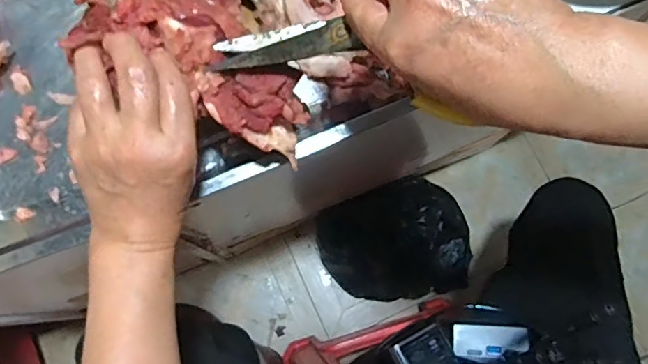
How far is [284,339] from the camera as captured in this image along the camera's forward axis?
3.669ft

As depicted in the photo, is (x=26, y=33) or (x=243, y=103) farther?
(x=26, y=33)

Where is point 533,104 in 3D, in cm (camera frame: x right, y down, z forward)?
(10.2, -3.8, 25.4)

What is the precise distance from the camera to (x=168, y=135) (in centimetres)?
33.5

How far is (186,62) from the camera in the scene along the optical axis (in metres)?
0.359

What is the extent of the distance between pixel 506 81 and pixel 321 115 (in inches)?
10.07

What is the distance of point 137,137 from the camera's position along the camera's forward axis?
328 mm

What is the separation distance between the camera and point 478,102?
269 millimetres

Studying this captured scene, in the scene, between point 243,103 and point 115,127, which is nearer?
point 115,127

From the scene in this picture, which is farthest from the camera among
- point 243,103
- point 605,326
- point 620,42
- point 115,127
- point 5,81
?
point 605,326

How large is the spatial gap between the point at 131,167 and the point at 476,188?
0.975 meters

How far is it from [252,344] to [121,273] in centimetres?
72.7

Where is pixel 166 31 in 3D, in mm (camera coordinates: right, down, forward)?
(-108, -103, 356)

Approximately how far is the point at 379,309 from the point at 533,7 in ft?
3.141

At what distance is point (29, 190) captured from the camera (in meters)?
0.471

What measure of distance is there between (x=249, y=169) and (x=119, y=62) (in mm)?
142

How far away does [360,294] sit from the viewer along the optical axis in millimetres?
1119

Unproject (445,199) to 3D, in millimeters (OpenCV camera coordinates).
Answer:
(274, 39, 1173)

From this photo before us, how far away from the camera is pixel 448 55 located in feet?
0.865

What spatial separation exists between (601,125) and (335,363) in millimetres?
687

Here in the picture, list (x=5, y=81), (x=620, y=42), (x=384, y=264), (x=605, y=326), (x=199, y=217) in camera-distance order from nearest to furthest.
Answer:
1. (x=620, y=42)
2. (x=5, y=81)
3. (x=605, y=326)
4. (x=384, y=264)
5. (x=199, y=217)

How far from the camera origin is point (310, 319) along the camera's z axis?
44.66 inches

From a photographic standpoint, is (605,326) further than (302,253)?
No
